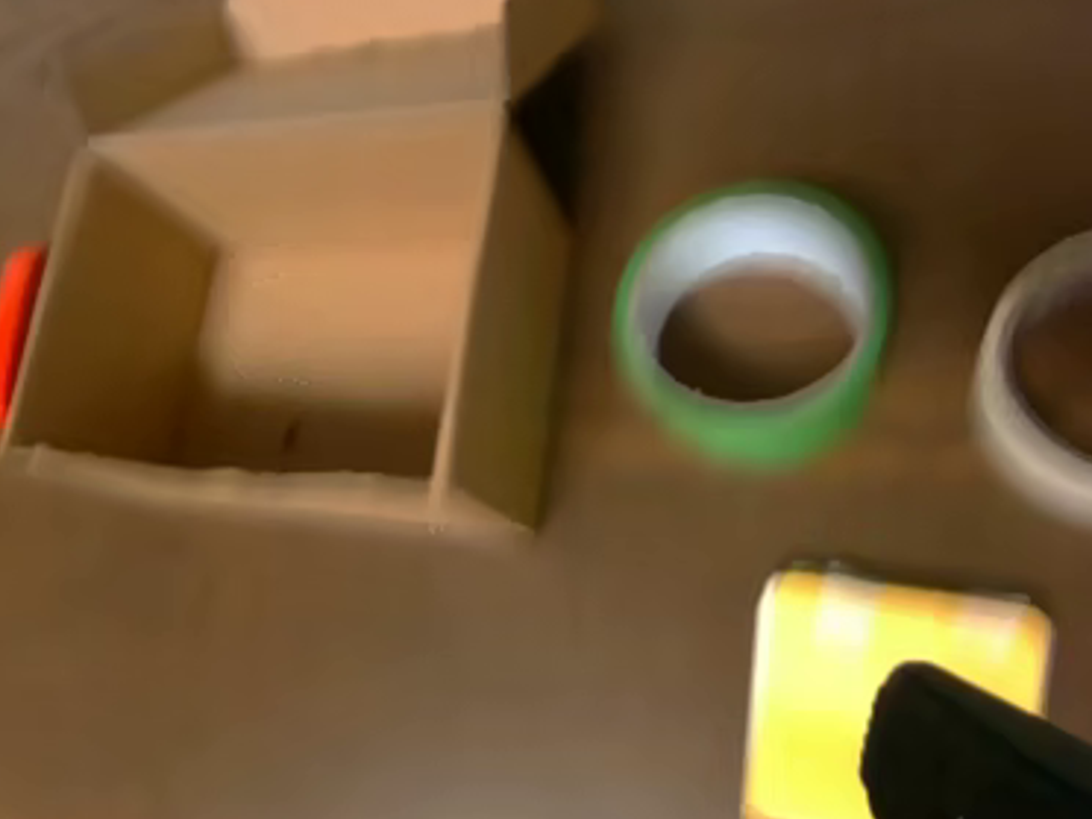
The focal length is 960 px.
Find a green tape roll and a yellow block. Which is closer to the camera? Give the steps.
Green tape roll: pixel (764, 227), depth ≈ 34.6 cm
Yellow block: pixel (843, 626), depth ≈ 31.4 cm
Compare the depths: 31.4 < 34.6
Answer: yellow block
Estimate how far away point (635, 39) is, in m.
0.42
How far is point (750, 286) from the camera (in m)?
0.37
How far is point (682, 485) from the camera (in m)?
0.36
